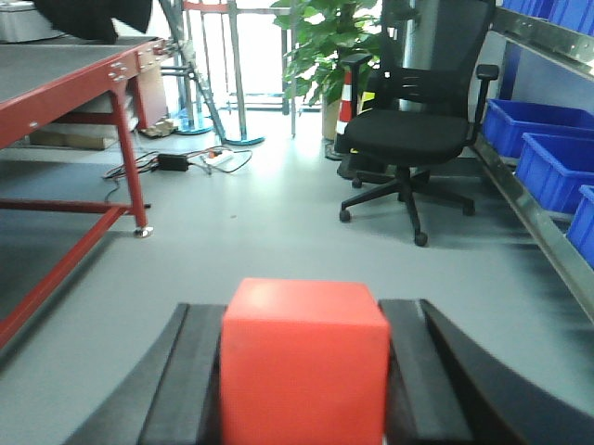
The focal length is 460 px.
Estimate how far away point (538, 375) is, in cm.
133.1
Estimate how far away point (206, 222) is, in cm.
212.2
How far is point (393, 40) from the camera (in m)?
2.162
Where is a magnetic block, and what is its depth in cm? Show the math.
Location: (306, 343)
Endpoints: (221, 361), (387, 361)
Size in pixels = 387 - 221 = 166 px
Physical size ≈ 3.1 cm
Distance = focal length · physical size / size in pixels = 460 · 3.1 / 166 = 8.6 cm
